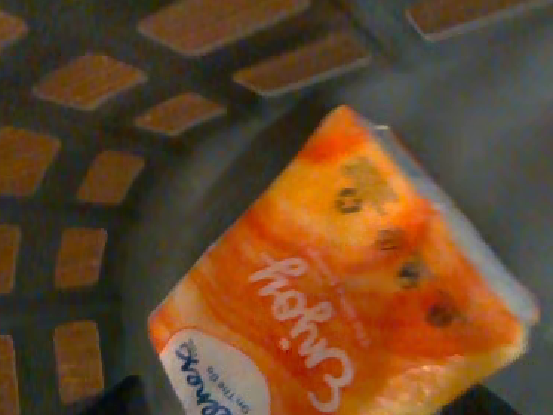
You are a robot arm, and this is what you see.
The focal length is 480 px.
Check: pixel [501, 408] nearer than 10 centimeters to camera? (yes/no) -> yes
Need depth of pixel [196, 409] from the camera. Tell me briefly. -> Somewhere near 10.5 centimeters.
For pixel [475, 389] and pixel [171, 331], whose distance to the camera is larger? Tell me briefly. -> Pixel [171, 331] is farther.
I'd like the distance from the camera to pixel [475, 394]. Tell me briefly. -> Pixel [475, 394] sits about 8.0 centimeters away.
